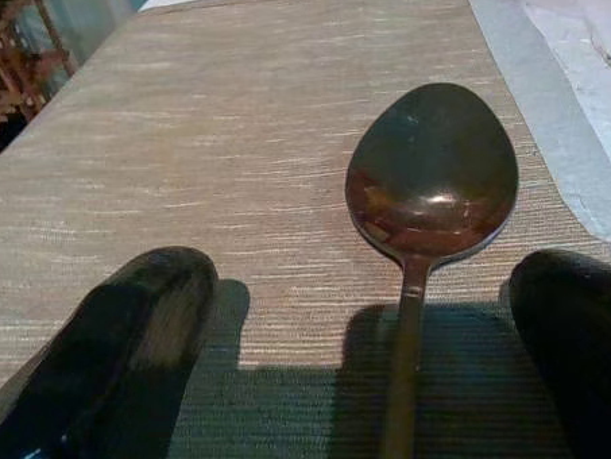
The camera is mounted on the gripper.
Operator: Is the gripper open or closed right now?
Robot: Open
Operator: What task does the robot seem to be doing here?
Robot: Reaching to pick up a spoon
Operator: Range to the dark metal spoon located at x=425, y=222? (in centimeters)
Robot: 12.2cm
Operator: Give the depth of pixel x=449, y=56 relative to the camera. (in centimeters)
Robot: 19.0cm
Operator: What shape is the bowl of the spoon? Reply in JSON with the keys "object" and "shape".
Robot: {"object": "spoon bowl", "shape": "oval"}
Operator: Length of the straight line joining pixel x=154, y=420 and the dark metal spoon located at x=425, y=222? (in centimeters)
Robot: 7.1cm
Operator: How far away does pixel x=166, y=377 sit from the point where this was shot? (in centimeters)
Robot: 8.4cm
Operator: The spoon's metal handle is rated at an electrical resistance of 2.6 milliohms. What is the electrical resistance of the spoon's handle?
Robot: 2.6 milliohms
